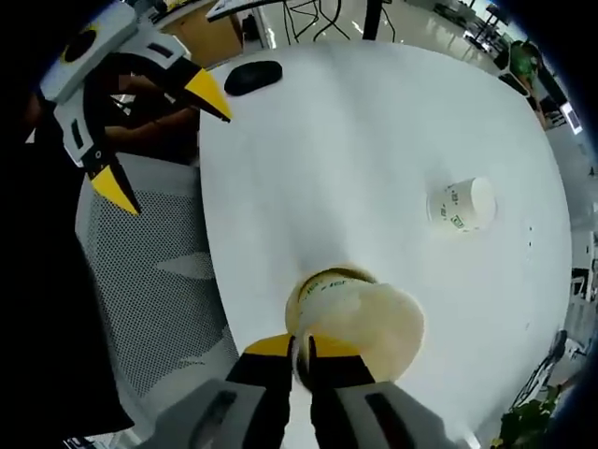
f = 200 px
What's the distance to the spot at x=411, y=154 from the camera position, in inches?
9.0
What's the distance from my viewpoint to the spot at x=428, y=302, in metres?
0.221
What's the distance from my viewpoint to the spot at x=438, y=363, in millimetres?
214
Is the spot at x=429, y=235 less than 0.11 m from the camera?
nope
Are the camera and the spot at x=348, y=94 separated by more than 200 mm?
yep
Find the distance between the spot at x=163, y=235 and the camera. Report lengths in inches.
8.7
